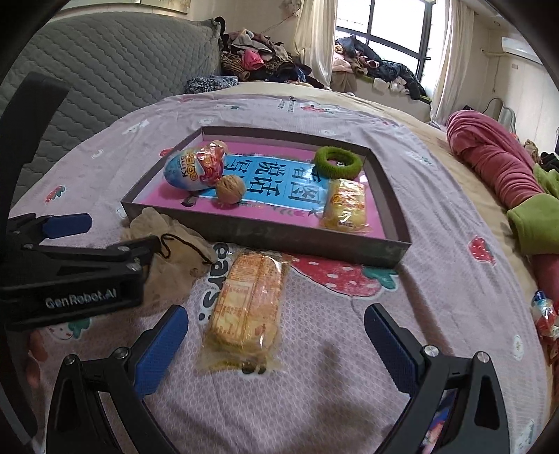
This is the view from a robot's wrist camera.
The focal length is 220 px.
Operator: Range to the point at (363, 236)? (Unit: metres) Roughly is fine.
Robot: 0.17 m
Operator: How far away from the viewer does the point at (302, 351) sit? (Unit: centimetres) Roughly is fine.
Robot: 13 cm
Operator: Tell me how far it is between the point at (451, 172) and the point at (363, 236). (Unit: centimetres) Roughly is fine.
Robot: 52 cm
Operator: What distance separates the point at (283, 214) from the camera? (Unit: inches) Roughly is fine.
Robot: 9 in
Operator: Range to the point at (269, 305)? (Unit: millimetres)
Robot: 131 mm
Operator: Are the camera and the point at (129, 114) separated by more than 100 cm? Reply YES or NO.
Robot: NO
